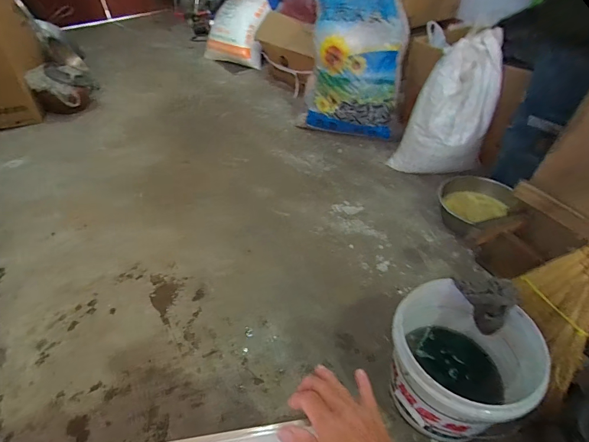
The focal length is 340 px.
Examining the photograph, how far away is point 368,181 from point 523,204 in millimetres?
596

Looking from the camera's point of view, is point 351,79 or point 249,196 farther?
point 351,79

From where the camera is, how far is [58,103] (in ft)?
6.584

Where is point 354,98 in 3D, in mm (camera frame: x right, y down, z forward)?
(268, -551, 1510)

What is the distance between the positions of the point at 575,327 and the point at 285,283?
69.8 centimetres

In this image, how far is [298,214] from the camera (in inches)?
51.27

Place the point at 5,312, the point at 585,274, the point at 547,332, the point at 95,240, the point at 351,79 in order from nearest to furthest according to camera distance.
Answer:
the point at 585,274 < the point at 547,332 < the point at 5,312 < the point at 95,240 < the point at 351,79

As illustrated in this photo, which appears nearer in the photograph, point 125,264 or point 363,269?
point 363,269

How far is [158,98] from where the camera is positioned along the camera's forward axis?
218.0 centimetres

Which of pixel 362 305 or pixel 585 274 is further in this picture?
pixel 362 305

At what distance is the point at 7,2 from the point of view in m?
2.004

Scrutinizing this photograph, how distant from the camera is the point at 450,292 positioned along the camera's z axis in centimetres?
73.8

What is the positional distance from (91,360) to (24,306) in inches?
12.93

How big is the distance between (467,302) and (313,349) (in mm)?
381

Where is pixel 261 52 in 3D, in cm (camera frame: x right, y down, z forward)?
(-25.2, -127.6, 255.1)

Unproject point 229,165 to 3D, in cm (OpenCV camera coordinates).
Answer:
(-28.1, -24.1, 145.1)

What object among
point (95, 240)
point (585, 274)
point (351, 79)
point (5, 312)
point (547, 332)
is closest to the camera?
point (585, 274)

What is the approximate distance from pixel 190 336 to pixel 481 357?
72.6 cm

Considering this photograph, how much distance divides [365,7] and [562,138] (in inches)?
38.64

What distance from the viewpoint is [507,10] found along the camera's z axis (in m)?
1.546

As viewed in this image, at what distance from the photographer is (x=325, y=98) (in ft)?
5.329

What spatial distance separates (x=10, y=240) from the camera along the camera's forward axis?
1261mm

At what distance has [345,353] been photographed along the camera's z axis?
2.852ft
